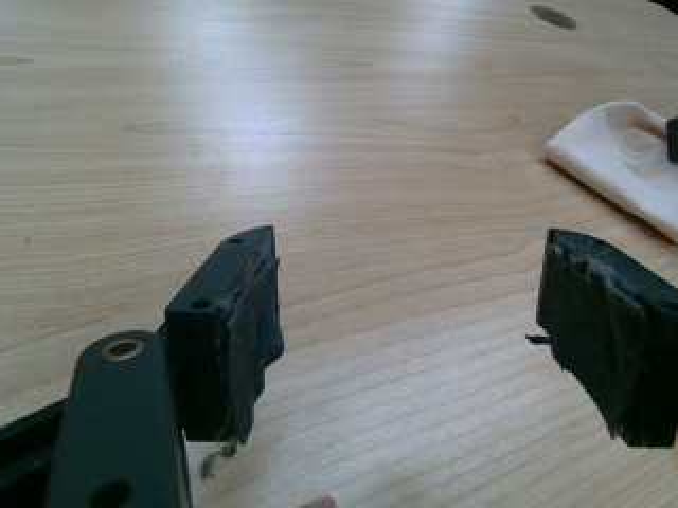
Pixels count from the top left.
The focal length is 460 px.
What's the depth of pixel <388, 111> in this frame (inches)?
9.7

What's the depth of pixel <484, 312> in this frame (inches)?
6.6

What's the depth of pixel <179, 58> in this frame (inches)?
9.4

